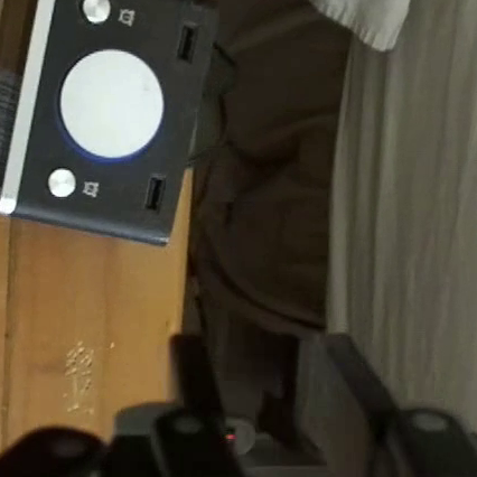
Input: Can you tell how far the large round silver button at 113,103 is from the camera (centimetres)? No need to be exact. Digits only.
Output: 31
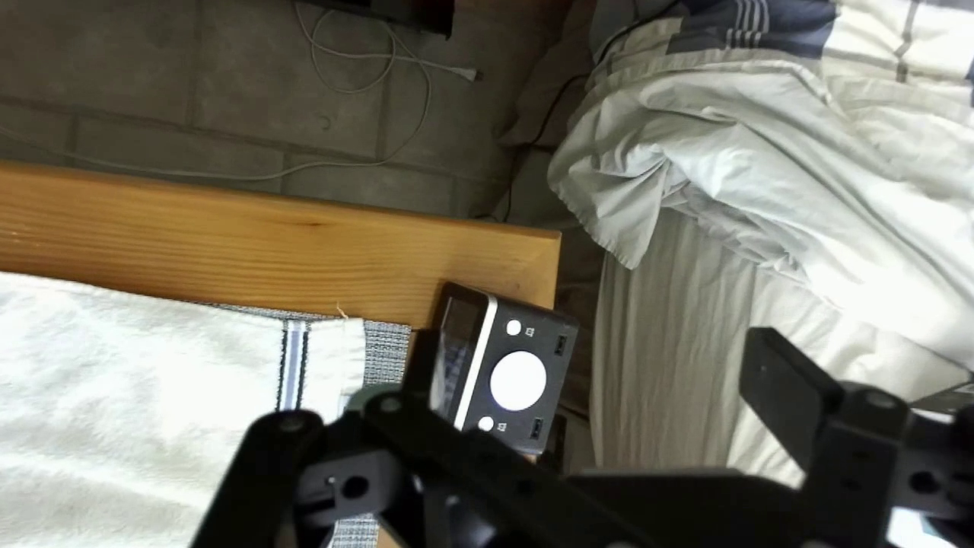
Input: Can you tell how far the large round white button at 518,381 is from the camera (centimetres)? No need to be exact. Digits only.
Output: 36
